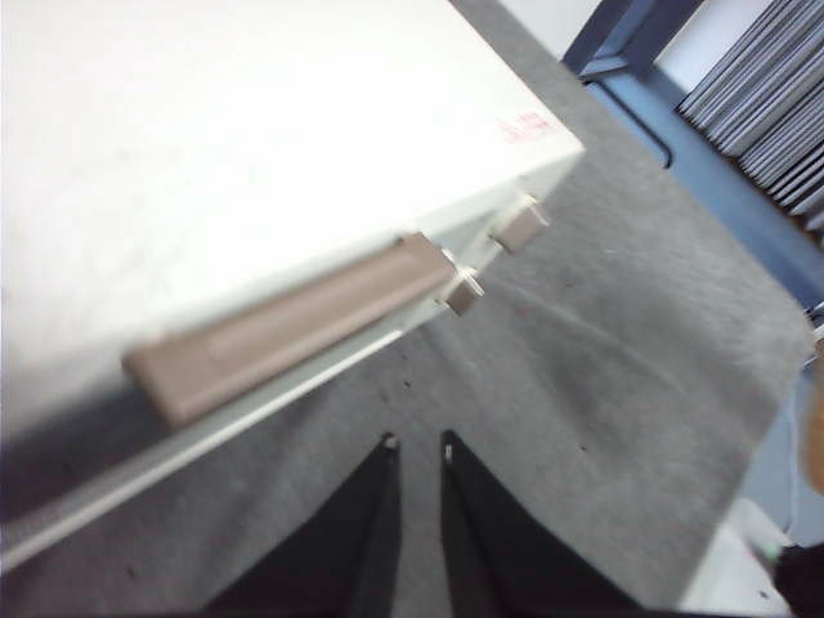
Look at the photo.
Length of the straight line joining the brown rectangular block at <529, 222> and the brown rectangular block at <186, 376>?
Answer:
22.9 cm.
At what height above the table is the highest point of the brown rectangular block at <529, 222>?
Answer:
16.4 cm.
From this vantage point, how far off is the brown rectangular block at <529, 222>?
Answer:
34.6 cm.
